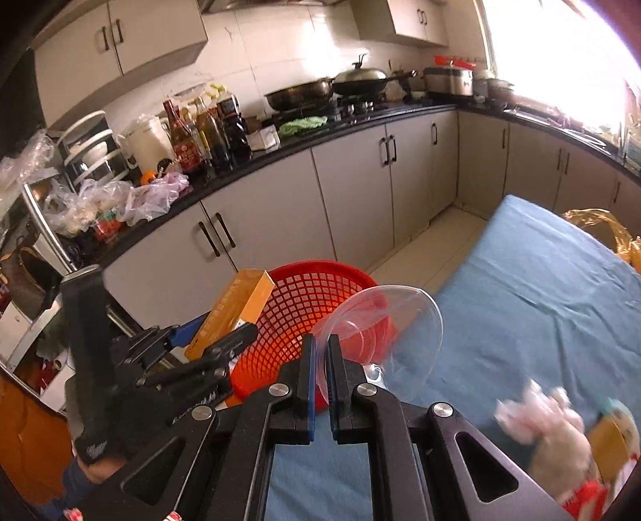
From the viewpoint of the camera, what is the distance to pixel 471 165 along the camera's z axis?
4.111ft

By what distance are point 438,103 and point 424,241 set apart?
0.865 m

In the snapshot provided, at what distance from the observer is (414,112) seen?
0.903 meters

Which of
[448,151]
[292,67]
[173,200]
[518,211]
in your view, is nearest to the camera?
[518,211]

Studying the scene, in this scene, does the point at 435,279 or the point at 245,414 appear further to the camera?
the point at 435,279

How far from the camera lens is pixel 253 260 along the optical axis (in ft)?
2.665

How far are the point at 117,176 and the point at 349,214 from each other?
3.133 ft

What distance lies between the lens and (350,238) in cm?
105.2

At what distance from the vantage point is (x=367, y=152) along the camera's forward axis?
87.2 centimetres

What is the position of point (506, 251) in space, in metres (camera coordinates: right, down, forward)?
(0.270, -0.035, 0.271)

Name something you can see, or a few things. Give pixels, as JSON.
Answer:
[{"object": "clear plastic lid", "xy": [401, 320]}, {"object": "blue bench", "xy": [540, 281]}]

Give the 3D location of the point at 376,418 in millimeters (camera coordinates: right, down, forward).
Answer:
(19, 44, 66)

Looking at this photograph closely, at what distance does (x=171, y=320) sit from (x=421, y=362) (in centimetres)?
78.3

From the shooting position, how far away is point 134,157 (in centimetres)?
64.2

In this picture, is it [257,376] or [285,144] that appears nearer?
[257,376]

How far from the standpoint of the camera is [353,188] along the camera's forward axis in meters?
0.922

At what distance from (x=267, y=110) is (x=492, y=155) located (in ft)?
4.391

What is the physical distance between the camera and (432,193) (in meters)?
1.302
